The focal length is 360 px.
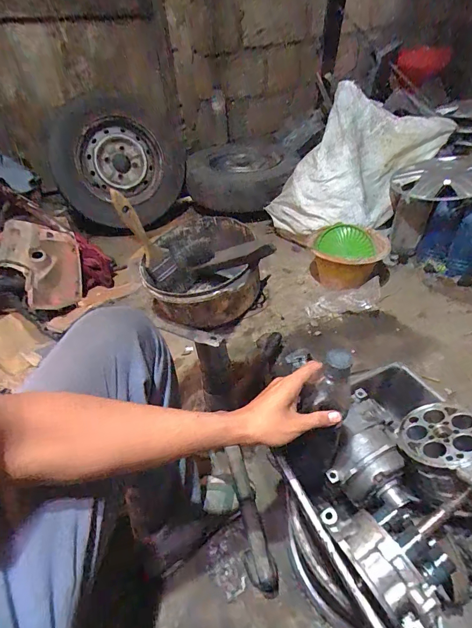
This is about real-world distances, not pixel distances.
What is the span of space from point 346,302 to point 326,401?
0.752 metres

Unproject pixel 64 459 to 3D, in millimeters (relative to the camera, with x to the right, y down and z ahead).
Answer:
(-163, 139, 339)

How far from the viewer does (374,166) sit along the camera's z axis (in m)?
1.284

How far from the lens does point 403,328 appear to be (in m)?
1.058

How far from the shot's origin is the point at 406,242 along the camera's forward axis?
1327 millimetres

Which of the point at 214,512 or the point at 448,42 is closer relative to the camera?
the point at 214,512

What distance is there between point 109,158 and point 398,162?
1.113m

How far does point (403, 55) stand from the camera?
1.256 m

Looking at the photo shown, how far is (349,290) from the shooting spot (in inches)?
45.10

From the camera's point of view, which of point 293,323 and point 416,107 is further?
point 416,107

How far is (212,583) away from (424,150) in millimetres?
1468

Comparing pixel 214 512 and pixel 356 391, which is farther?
pixel 214 512

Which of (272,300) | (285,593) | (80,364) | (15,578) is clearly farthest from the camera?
(272,300)

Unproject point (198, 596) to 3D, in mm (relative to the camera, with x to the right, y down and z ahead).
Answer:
(-66, 501, 632)

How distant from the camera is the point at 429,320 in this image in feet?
3.587

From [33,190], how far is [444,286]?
56.22 inches

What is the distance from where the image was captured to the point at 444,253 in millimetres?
1238

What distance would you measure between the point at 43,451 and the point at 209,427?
0.551 feet

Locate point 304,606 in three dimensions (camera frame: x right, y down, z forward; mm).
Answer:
(118, 503, 612)

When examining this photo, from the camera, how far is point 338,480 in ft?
1.721

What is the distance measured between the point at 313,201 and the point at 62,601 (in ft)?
4.084

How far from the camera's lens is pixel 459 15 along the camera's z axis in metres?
1.186

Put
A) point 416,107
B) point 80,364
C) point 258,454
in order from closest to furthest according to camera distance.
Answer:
point 80,364
point 258,454
point 416,107
